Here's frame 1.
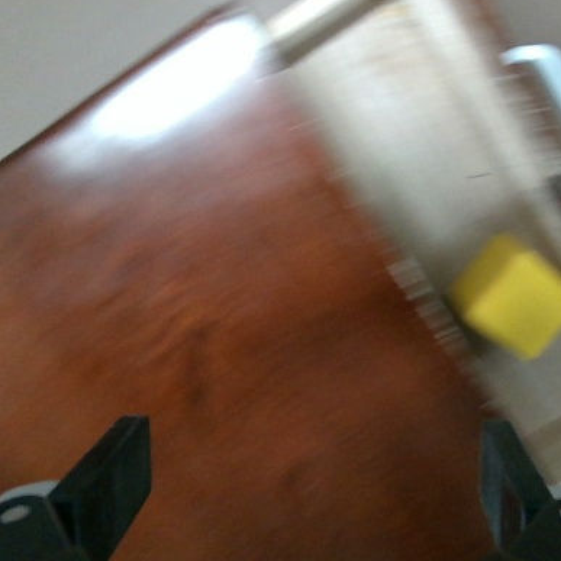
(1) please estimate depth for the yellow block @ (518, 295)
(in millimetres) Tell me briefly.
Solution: Approximately 312 mm.
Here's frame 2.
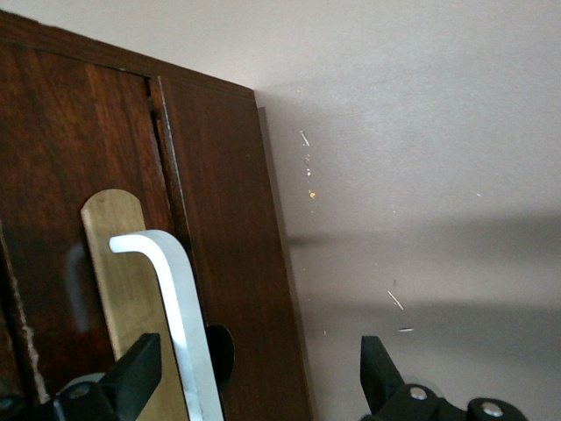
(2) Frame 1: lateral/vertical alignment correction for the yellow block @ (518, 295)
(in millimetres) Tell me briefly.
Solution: You'd go 102 mm to the right and 7 mm up.
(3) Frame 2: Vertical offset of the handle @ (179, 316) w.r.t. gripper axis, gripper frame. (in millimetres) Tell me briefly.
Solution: Estimate: 22 mm up.
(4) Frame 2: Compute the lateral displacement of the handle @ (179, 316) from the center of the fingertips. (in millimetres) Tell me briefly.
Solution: Looks like 32 mm to the left.
